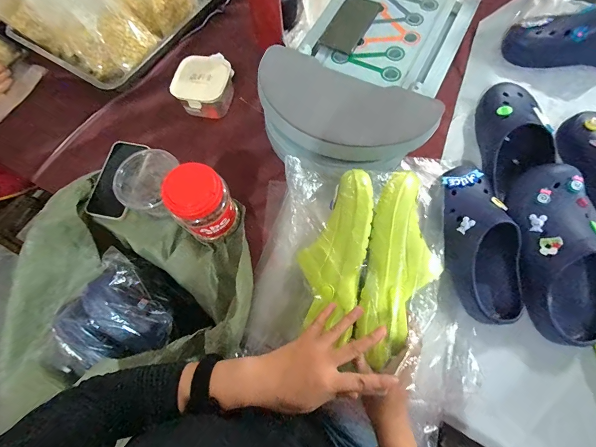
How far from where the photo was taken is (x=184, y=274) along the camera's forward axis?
1.734 feet

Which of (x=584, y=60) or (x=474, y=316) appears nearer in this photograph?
(x=474, y=316)

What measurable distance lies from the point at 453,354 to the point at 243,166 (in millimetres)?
496

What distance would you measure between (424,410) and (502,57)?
693 millimetres

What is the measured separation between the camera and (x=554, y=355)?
44.5cm

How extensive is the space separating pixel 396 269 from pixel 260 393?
0.749 ft

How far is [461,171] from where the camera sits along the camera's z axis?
53.3 centimetres

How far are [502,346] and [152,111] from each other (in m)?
0.78

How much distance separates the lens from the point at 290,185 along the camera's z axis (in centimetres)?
47.7

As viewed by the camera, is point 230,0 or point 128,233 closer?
point 128,233

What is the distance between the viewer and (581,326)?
435mm

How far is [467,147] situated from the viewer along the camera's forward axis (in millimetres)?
601

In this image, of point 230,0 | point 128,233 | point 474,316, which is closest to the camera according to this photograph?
point 474,316

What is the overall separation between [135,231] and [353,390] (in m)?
0.46

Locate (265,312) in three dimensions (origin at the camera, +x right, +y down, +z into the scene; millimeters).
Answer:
(-52, 142, 489)

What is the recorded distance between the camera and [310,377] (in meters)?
0.34

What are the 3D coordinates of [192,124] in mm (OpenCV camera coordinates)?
(-227, -214, 659)

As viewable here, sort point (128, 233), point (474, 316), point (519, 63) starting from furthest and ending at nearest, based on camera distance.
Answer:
point (519, 63), point (128, 233), point (474, 316)

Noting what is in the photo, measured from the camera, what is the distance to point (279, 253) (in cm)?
52.7

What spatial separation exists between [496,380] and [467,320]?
0.09 meters

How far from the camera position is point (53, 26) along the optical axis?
0.66 meters

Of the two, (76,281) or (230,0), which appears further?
(230,0)

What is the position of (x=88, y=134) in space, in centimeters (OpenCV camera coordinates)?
(-43.8, -18.5, 63.9)
